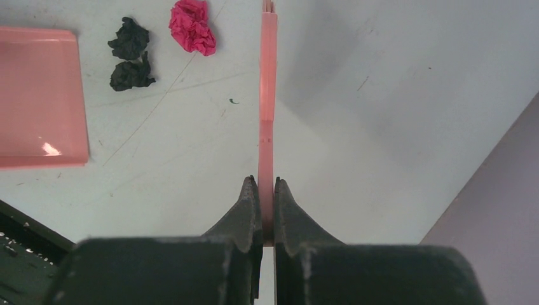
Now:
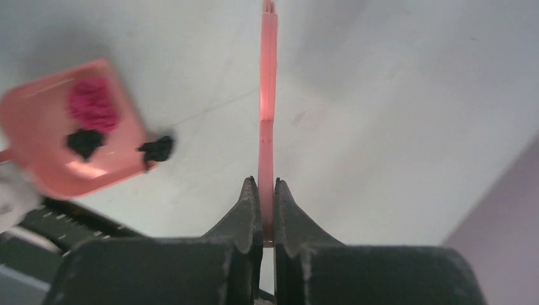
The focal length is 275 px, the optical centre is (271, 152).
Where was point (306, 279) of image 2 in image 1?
on the gripper
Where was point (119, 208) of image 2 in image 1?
[32, 196]
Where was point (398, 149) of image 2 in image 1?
[363, 161]
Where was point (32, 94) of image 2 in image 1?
out of view
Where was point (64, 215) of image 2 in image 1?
out of view
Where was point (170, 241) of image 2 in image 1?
on the gripper
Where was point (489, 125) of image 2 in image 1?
[443, 148]
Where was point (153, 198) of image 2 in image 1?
[83, 187]
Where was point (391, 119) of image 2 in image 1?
[357, 129]
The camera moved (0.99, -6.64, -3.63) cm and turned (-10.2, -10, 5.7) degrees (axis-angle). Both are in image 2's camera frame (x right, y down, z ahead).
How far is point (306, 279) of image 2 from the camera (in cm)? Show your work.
Same point in image 1: it moves with the camera, so can't triangulate
Estimated depth ≈ 3.5 cm
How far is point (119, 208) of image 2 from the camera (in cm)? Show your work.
Same point in image 1: (32, 196)
Lens distortion: small
Corrected for the turn = (32, 196) rotated by (10.2, 10, -5.7) degrees = (111, 163)
Parallax in y = 163 - 208 = -45 px
Pixels from centre = 163 - 152 = 11 px
Depth = (focal length × move down - pixels from centre × move ahead) / parallax = (275 × (-6.64) - 11 × (-3.63)) / (-45) = (-1826 - (-39.93)) / (-45) = -1786.07 / (-45) = 39.7 cm
